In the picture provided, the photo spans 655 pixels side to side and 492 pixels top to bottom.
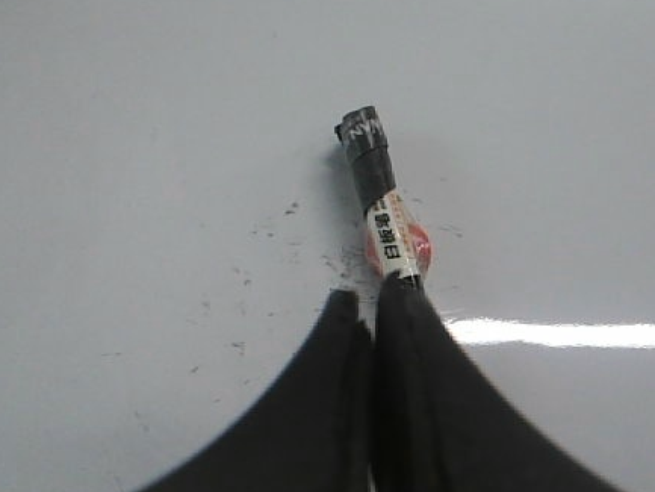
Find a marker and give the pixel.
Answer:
[383, 209]

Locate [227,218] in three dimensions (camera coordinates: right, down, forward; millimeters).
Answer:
(-47, -13, 353)

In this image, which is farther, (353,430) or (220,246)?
(220,246)

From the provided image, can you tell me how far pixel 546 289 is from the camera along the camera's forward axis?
33.8 cm

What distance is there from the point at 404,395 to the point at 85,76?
1.046 feet

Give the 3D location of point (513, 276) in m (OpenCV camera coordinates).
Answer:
(0.086, 0.014, 0.340)

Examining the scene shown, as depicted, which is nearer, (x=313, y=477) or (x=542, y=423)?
(x=313, y=477)

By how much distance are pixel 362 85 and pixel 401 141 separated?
3.5 cm

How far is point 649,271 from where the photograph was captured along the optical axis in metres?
0.34

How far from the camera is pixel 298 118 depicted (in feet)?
1.18

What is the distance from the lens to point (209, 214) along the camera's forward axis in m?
0.35

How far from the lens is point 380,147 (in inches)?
12.88

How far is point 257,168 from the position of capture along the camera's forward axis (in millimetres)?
356

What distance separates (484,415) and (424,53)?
11.80 inches

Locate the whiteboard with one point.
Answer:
[124,26]

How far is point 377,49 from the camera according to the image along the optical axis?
36.2cm

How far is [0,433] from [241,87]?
0.19 m

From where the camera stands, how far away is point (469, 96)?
355 millimetres

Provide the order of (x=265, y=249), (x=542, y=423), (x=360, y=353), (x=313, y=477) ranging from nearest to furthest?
1. (x=313, y=477)
2. (x=360, y=353)
3. (x=542, y=423)
4. (x=265, y=249)
